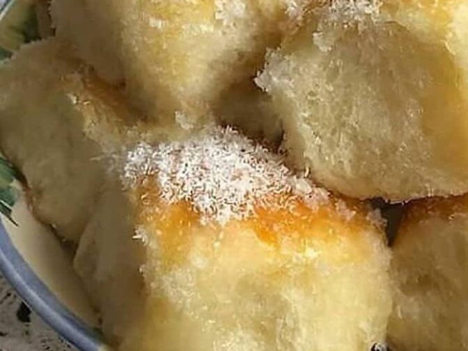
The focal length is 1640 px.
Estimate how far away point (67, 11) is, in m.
0.417
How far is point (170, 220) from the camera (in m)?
0.363
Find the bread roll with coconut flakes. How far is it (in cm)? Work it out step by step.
Position in the image: (233, 271)
Endpoints: (94, 214), (383, 336)
Size in pixels = √((383 - 94)² + (336 - 214)²) = 314 px
True size ≈ 7.0 cm
Distance from the camera = focal length × true size / size in pixels = 1640 × 7.0 / 314 = 36.6 cm
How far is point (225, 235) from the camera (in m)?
0.360
